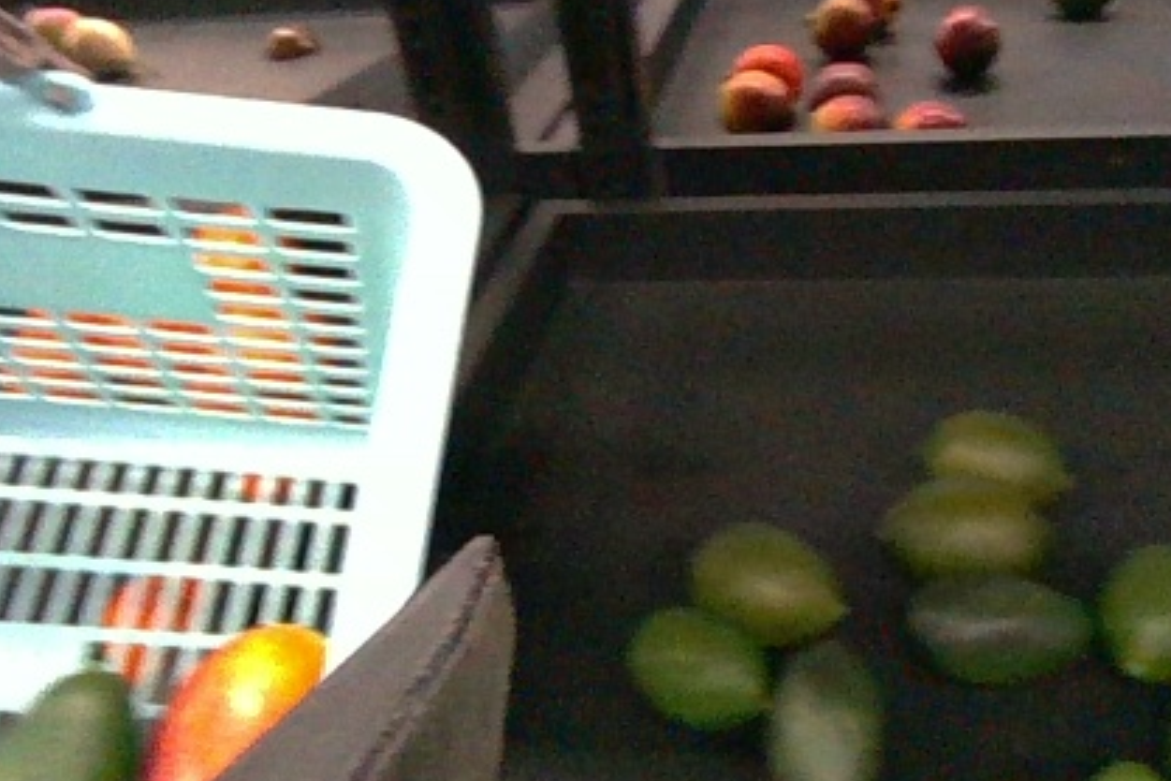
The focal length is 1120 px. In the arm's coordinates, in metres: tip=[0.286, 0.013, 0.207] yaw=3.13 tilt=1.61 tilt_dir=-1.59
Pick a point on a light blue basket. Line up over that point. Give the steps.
Light blue basket: pixel (147, 330)
Going straight down, the gripper lands: below the picture
Error right in the picture ≈ -0.243 m
Error up in the picture ≈ 0.296 m
Picture right, in the arm's axes = (cos(yaw), sin(yaw)) = (cos(3.13), sin(3.13)) = (-1.000, 0.012)
Picture up, in the arm's axes = (-sin(yaw), cos(yaw)) = (-0.012, -1.000)
Move = error right × picture right + error up × picture up = -0.243 × (-1.000, 0.012) + 0.296 × (-0.012, -1.000) = (0.239, -0.299) m
New position = tip + move = (0.286, 0.013) + (0.239, -0.299) = (0.525, -0.286) m
Distance to move = √(0.239² + (-0.299)²) = 0.383 m
Lined up before the move (within 0.02 m)? 0.383 ≥ 0.02, so no
